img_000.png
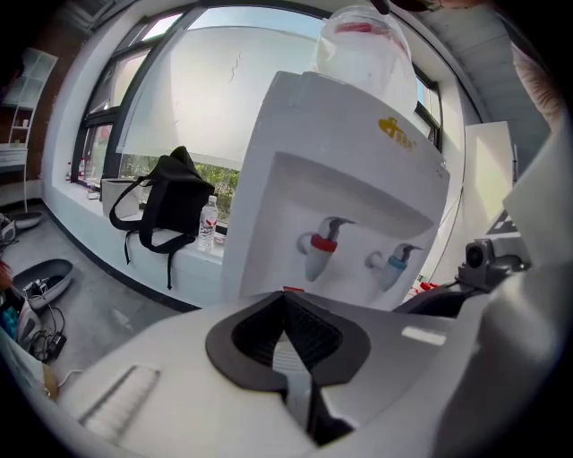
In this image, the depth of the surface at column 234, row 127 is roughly 68 cm.
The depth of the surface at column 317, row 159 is 12 cm.
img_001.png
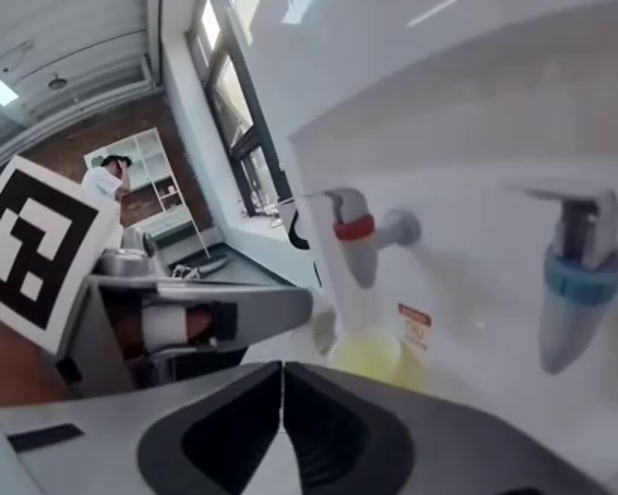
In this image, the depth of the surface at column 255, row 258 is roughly 193 cm.
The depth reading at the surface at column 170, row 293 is 9 cm.
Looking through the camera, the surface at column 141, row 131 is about 239 cm away.
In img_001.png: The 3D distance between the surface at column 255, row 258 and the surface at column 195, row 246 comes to 158 cm.
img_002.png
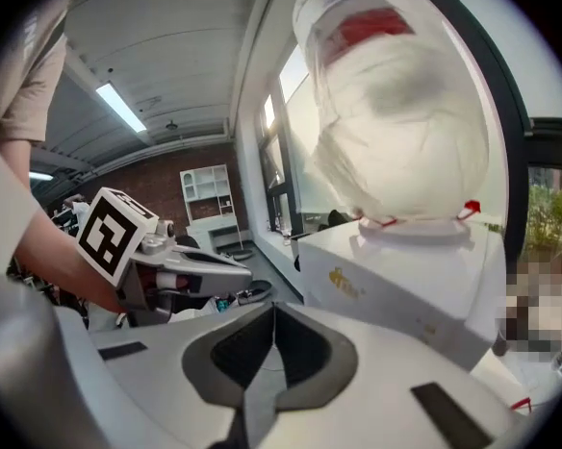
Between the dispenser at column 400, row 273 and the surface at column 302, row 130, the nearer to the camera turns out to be the dispenser at column 400, row 273.
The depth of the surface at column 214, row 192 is 296 cm.
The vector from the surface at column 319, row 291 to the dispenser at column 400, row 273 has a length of 14 cm.
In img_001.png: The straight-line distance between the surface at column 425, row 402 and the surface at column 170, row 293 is 11 cm.
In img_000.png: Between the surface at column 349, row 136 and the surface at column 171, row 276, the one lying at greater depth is the surface at column 171, row 276.
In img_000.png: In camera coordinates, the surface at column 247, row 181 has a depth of 12 cm.
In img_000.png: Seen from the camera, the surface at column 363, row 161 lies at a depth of 12 cm.
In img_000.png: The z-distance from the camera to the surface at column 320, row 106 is 10 cm.
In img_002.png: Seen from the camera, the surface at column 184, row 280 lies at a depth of 12 cm.
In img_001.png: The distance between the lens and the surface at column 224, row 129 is 207 cm.
